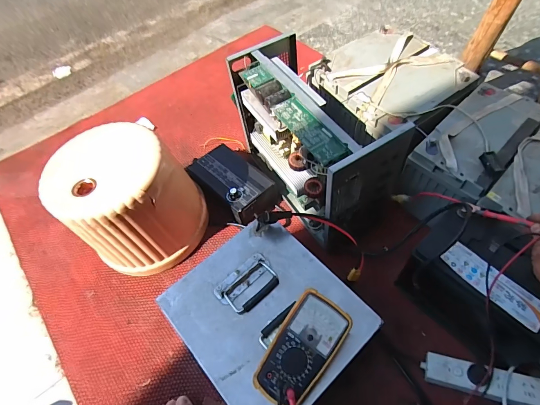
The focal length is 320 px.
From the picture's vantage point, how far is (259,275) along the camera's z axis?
59.6 centimetres

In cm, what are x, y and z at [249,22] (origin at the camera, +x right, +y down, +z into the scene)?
(-8.7, -82.0, 147.8)

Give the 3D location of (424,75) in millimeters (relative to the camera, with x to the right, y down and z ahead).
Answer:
(394, -324, 786)

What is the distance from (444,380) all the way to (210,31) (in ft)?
5.07

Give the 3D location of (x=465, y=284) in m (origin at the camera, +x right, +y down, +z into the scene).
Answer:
(0.333, 0.139, 0.517)

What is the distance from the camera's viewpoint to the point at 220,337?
54.9 cm

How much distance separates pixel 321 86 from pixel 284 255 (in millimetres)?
493

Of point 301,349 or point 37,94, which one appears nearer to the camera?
point 301,349

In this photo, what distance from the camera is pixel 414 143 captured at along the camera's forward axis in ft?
2.25

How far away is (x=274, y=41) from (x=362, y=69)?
0.805 ft

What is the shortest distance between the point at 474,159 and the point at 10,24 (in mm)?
1996

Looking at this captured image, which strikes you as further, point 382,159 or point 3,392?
point 3,392

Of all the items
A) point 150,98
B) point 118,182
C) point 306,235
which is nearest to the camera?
point 118,182

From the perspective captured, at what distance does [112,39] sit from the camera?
1544 millimetres

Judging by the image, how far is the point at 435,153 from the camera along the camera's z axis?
2.142ft

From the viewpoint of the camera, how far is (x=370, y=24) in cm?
133.2

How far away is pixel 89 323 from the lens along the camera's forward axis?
0.76 meters

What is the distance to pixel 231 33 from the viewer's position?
142.2cm

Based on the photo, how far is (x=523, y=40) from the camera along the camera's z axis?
1169 mm

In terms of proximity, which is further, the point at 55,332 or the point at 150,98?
the point at 150,98

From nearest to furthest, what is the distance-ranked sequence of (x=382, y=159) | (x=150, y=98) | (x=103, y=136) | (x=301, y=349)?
(x=301, y=349) → (x=382, y=159) → (x=103, y=136) → (x=150, y=98)

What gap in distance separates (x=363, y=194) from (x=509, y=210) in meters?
0.27

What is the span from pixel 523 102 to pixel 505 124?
0.347 feet
